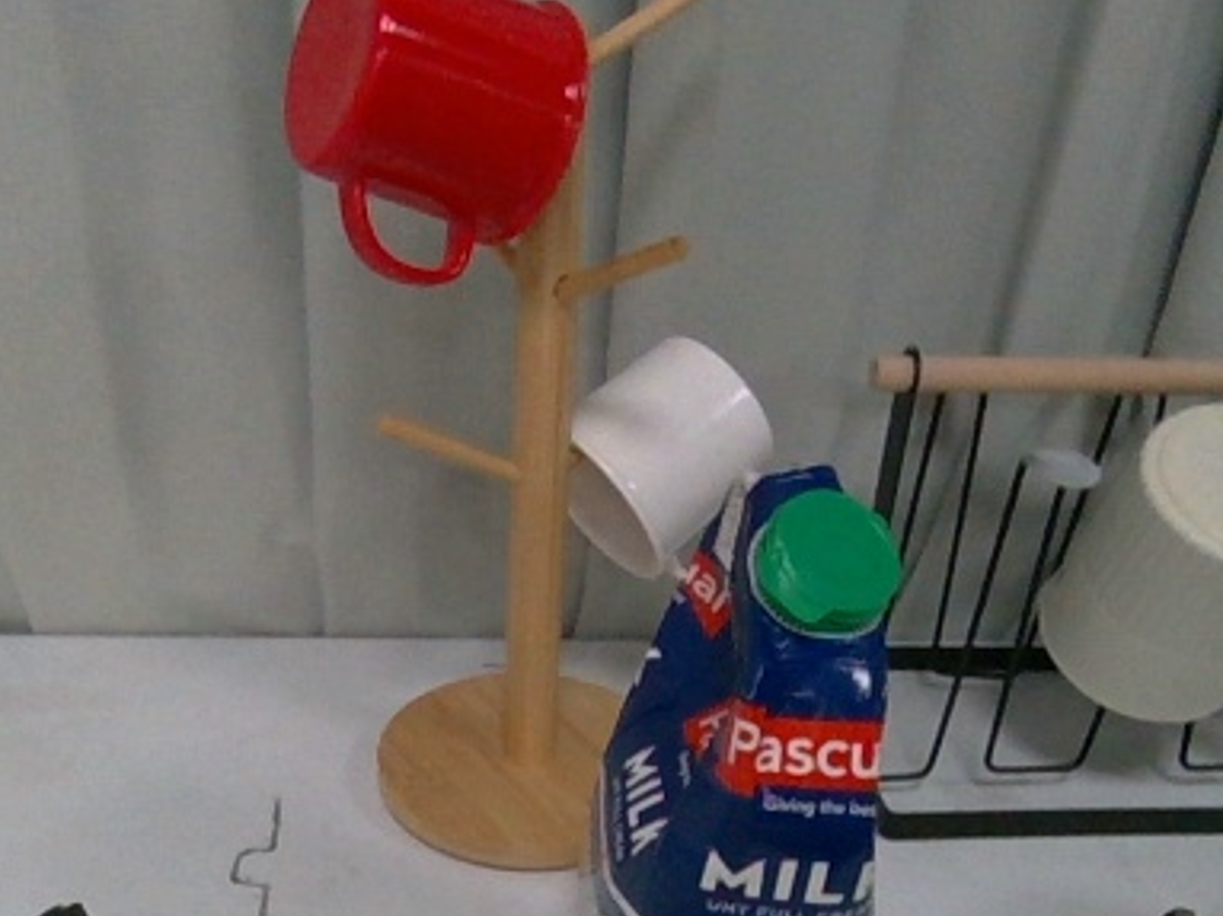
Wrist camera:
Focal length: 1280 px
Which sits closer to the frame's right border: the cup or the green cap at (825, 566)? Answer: The green cap
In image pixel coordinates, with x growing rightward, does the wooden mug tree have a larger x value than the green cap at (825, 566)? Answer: No
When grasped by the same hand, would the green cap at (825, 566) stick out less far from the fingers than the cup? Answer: Yes
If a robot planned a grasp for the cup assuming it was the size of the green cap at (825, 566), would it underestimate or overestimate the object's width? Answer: Underestimate
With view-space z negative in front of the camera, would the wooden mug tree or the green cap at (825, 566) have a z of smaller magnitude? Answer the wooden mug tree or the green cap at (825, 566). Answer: The green cap
